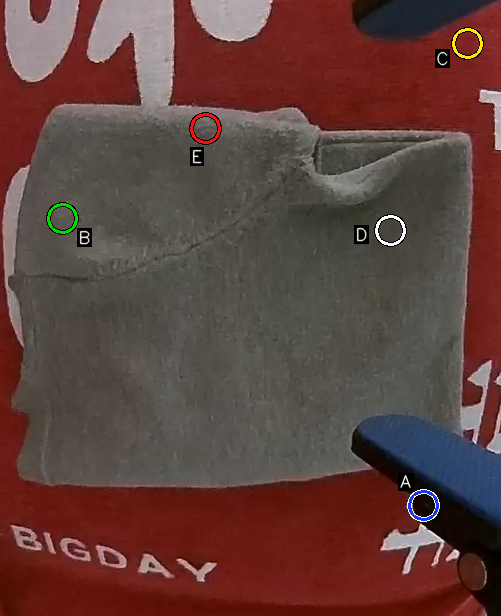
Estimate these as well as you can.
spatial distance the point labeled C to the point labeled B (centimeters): 26.4
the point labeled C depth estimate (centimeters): 28.4
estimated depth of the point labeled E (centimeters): 26.7
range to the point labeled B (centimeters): 29.0
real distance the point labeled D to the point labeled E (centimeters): 11.2
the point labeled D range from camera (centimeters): 28.1
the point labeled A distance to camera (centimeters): 9.9
